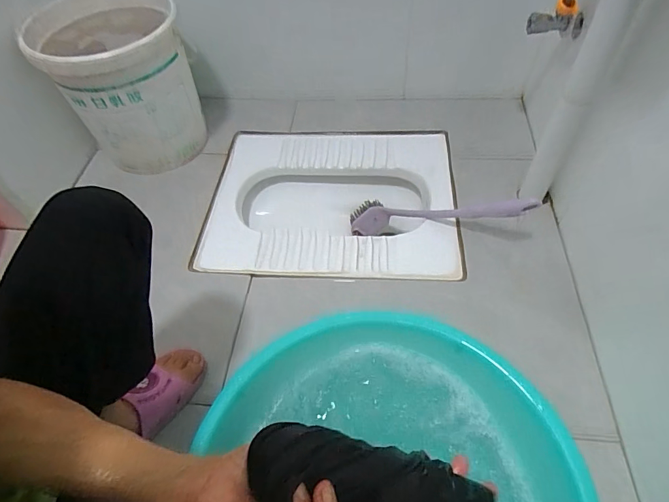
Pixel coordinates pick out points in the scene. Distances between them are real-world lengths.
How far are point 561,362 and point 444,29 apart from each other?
0.78 m

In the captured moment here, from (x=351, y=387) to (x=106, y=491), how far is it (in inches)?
12.57

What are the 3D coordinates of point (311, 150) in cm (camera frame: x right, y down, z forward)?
(-6.1, -26.6, 105.3)

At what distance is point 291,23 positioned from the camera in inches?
39.50

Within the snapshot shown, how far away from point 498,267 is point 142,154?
83.6cm

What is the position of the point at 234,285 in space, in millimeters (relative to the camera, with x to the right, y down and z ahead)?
(-197, 69, 783)

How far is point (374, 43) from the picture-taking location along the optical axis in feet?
3.32

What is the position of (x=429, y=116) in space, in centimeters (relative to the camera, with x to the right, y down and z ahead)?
(27.7, -39.1, 115.9)

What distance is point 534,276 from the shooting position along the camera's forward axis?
74.4 cm

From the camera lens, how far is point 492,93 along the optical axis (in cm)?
107.2

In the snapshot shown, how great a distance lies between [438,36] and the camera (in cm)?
97.1

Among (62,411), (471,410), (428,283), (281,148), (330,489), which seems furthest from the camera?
(281,148)

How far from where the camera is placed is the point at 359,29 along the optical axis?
968 millimetres

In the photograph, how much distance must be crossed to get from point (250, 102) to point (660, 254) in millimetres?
1039

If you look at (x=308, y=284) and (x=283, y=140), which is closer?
(x=308, y=284)

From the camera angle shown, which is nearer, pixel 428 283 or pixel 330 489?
pixel 330 489

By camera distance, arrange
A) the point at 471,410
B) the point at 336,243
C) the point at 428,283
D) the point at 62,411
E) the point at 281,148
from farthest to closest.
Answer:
the point at 281,148, the point at 336,243, the point at 428,283, the point at 471,410, the point at 62,411

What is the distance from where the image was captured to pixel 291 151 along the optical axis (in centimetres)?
105.1

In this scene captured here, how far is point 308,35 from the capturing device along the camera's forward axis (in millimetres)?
1020

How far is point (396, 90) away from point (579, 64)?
1.712ft

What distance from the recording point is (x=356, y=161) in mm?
1062

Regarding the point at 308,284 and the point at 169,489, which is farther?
the point at 308,284

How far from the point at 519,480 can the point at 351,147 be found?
80.6 centimetres
